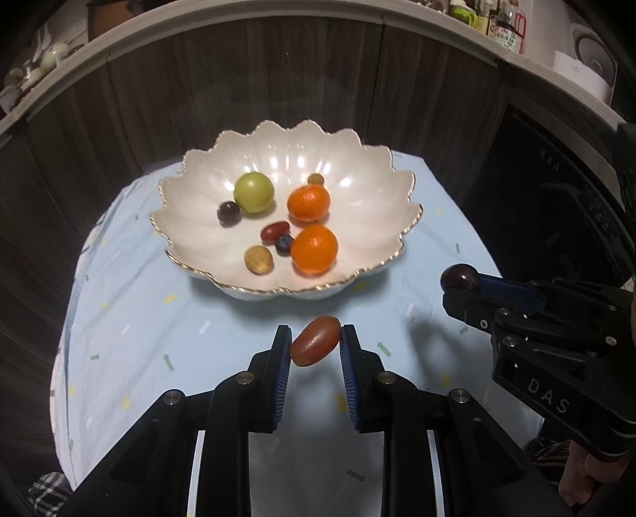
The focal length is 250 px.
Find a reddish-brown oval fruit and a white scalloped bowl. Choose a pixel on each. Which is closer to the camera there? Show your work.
Reddish-brown oval fruit: pixel (316, 346), depth: about 11.3 cm
White scalloped bowl: pixel (370, 191), depth: about 29.6 cm
Compare the depths: 11.3 < 29.6
Closer: reddish-brown oval fruit
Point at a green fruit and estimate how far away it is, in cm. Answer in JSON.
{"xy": [253, 192], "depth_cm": 25.6}
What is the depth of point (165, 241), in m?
0.262
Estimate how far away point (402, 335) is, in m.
0.210
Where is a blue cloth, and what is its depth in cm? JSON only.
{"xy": [131, 318], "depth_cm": 20.0}
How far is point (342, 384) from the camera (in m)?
0.185
